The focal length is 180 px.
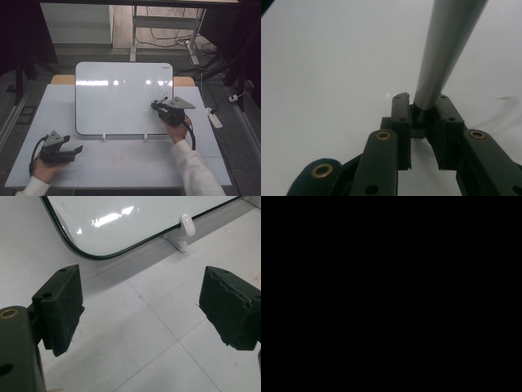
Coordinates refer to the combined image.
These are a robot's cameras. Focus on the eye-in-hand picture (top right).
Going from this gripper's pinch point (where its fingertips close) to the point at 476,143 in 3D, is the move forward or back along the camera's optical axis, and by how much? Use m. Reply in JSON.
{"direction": "back", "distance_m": 0.047}

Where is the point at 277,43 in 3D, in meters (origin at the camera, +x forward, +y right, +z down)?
(0.244, -0.150, -0.072)

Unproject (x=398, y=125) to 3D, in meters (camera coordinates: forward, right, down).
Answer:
(0.078, 0.003, 0.012)

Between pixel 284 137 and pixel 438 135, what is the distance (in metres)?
0.151

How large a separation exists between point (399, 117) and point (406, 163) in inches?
0.84

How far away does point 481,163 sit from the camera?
55 mm

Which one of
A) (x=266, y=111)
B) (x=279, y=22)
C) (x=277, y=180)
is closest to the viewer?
(x=277, y=180)

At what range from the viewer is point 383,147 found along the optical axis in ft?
0.215

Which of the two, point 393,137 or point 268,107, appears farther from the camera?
point 268,107

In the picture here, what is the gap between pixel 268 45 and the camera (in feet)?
0.826

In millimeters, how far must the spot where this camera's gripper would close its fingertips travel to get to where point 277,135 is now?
143

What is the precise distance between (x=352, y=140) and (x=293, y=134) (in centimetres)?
6.5

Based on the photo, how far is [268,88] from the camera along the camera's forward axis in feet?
0.691

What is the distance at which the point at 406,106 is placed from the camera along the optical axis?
93 millimetres

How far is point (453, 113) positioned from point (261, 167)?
0.179 meters

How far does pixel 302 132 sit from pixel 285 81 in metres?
0.074

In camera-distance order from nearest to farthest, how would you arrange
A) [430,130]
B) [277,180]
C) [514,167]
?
[514,167] → [430,130] → [277,180]

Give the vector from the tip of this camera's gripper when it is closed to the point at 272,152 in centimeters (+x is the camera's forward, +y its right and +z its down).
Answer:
(5.8, -12.5, 4.3)

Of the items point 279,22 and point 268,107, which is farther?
point 279,22

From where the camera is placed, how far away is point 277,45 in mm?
243

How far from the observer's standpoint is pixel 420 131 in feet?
0.346

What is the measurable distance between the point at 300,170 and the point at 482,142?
14.3 cm

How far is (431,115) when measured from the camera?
0.095 metres

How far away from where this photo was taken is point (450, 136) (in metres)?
0.075

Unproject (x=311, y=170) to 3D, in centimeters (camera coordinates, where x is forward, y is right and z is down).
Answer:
(5.8, -2.5, 2.3)

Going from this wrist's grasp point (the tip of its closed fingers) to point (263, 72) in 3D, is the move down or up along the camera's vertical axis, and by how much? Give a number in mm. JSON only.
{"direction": "up", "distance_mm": 38}

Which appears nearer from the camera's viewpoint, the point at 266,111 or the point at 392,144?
the point at 392,144
